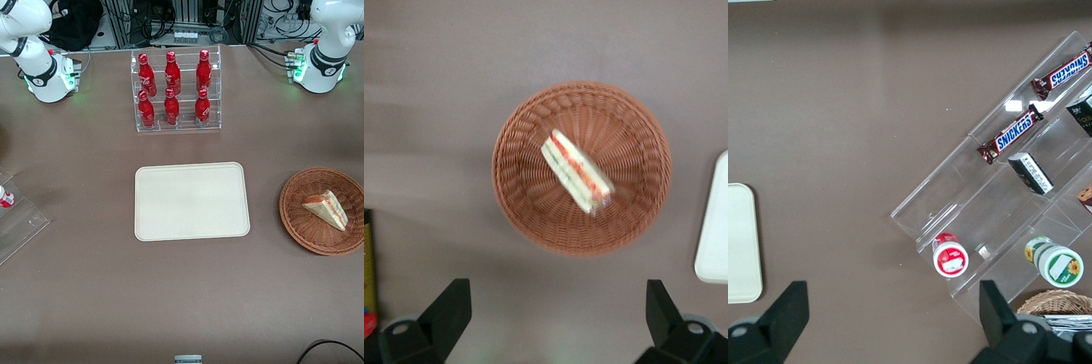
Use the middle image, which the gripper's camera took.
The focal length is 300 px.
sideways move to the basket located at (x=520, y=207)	10 cm to the left
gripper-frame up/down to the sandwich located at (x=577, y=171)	3 cm up
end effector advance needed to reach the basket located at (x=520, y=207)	36 cm
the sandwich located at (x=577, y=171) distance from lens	45 cm
